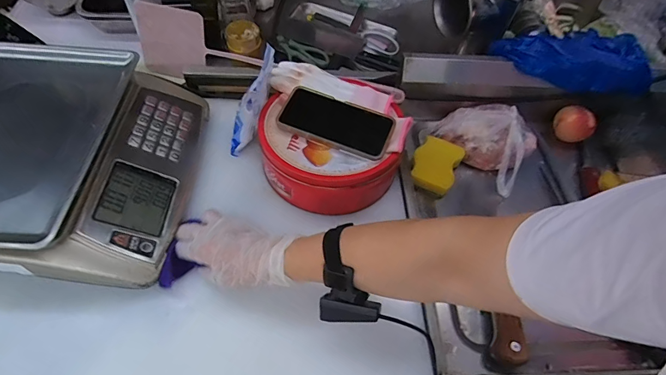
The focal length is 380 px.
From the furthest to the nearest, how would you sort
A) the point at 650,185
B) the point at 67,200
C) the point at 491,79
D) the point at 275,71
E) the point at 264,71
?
1. the point at 491,79
2. the point at 275,71
3. the point at 264,71
4. the point at 67,200
5. the point at 650,185

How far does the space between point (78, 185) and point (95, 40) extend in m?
0.469

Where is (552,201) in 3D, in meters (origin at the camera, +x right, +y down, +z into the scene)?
(0.390, 0.024, 0.684)

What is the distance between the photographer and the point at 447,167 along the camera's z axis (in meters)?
0.643

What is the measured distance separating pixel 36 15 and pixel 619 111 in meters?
1.205

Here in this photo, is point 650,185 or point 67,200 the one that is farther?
point 67,200

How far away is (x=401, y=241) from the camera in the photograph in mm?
379

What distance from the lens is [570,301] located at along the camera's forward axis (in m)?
0.238

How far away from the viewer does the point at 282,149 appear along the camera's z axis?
560mm

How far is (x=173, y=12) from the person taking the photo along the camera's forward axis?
0.665 meters

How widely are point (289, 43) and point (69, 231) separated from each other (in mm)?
522

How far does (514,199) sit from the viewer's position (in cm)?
67.4

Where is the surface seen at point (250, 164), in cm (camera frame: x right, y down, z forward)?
(-13.9, -3.9, 64.2)

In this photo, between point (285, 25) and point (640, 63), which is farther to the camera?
point (285, 25)

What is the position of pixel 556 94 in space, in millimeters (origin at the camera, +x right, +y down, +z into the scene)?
(413, -171, 711)

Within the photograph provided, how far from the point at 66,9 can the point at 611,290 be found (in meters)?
1.050

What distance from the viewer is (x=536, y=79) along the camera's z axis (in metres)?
0.685

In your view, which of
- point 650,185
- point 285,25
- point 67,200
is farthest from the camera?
point 285,25

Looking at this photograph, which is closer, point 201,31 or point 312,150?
point 312,150

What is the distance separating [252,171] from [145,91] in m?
0.212

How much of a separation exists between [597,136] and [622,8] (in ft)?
2.028

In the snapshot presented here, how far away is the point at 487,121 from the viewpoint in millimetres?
664

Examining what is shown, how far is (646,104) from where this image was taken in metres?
0.734
